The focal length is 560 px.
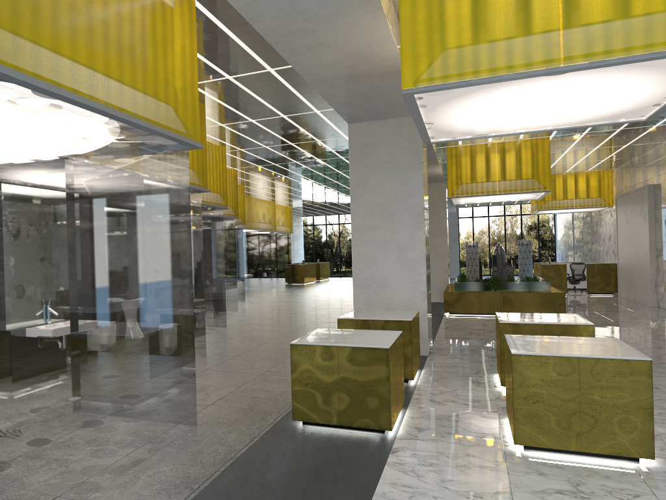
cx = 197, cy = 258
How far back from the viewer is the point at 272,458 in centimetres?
641

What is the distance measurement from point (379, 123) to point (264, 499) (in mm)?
9831

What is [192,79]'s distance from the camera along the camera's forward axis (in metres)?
7.59

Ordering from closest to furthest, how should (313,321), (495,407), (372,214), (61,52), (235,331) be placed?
(61,52)
(495,407)
(372,214)
(235,331)
(313,321)

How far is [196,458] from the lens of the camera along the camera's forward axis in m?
6.47

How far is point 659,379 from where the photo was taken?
9.65 meters

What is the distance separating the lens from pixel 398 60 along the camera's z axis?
8.80 metres

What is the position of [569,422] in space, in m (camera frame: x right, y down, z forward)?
(4.09, 1.81, 6.13)

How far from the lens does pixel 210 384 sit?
33.4ft

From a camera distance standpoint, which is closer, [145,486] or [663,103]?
[145,486]

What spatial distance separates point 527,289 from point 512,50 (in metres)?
15.7

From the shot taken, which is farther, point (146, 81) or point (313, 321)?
point (313, 321)

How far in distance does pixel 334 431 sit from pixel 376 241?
6.55 m

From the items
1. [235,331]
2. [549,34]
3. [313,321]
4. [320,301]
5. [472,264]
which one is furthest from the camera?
[320,301]

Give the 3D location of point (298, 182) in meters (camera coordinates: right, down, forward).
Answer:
(5.02, -3.79, 27.78)

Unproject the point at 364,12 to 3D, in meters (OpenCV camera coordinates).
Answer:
(2.11, -3.09, 6.99)

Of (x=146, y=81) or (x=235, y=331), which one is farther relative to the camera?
(x=235, y=331)

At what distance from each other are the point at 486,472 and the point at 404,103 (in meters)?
7.86

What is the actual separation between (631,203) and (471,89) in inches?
872

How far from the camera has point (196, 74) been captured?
7706 millimetres

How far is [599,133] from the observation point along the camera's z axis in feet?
57.6

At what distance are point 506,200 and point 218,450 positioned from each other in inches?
754

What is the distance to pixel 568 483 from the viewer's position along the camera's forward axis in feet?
18.1
